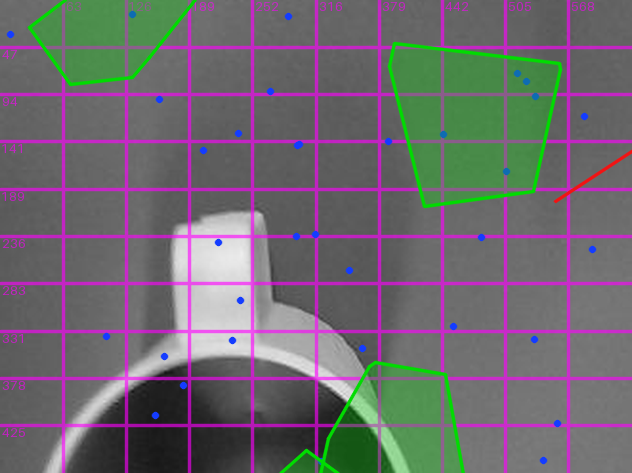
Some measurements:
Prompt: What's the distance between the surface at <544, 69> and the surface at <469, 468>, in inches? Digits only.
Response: 5.2

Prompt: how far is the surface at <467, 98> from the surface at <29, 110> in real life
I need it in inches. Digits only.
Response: 5.6

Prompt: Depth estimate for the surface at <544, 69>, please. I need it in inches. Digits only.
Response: 11.3

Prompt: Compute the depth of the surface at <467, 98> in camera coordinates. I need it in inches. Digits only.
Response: 11.3

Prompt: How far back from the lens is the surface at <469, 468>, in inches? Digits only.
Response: 11.6

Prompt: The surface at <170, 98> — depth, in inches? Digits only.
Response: 11.2

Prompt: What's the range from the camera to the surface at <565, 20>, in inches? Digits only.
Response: 11.3

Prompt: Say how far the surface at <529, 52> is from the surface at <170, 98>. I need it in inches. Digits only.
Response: 4.6

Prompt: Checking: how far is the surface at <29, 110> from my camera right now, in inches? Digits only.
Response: 11.2

